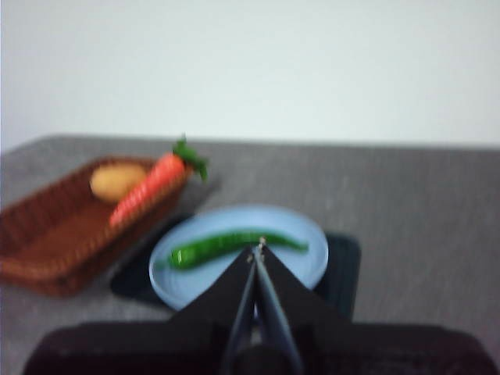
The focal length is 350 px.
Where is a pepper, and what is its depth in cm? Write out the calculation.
Location: (227, 244)
Opposite edges: (168, 257), (291, 237)
Size in pixels = sqrt((291 - 168)^2 + (257 - 237)^2) = 125 px
Actual size ≈ 14.5 cm
Depth = focal length * actual size / size in pixels = 350 * 14.5 / 125 = 40.6 cm
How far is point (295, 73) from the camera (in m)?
0.698
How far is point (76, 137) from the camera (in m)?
0.953
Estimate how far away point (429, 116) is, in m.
0.663
